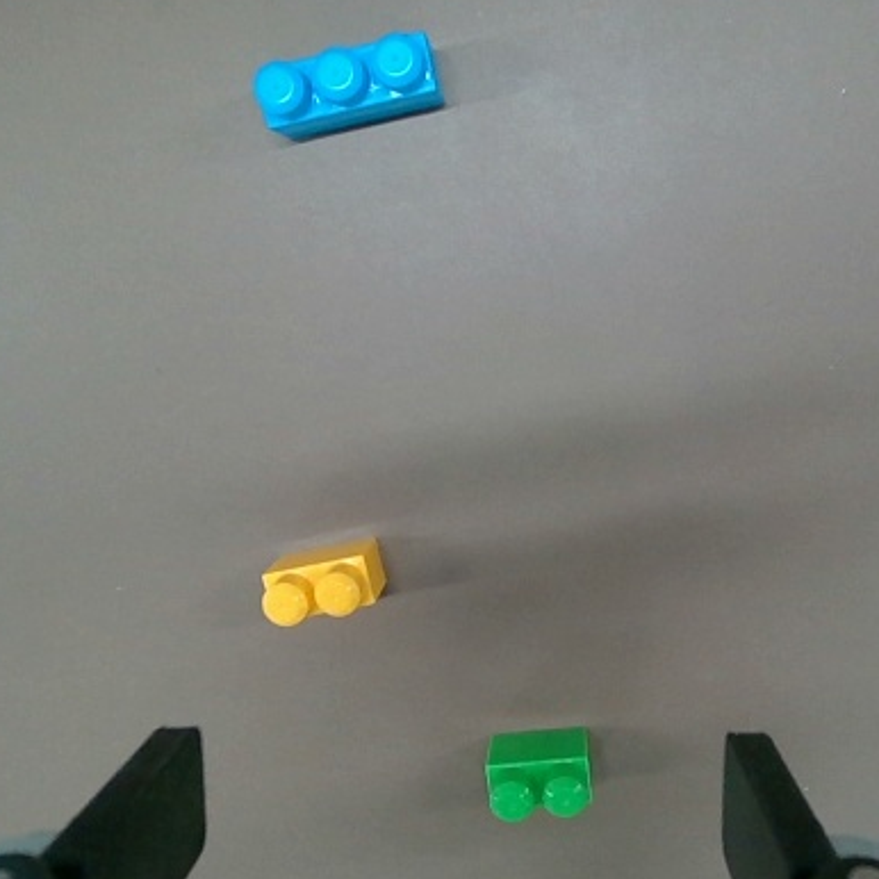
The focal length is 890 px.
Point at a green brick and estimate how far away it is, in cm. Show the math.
Pixel: (534, 766)
Opposite edges: (488, 779), (590, 770)
Apparent size = √((590 − 488)² + (779 − 770)²) = 102 px
Actual size ≈ 6.2 cm
Distance from the camera = focal length × actual size / apparent size = 890 × 6.2 / 102 = 54.1 cm
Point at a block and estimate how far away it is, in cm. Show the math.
Pixel: (367, 83)
Opposite edges: (259, 107), (437, 65)
Apparent size = √((437 − 259)² + (107 − 65)²) = 183 px
Actual size ≈ 9.6 cm
Distance from the camera = focal length × actual size / apparent size = 890 × 9.6 / 183 = 46.7 cm
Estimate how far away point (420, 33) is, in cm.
46.1
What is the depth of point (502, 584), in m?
0.55
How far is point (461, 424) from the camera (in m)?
0.54
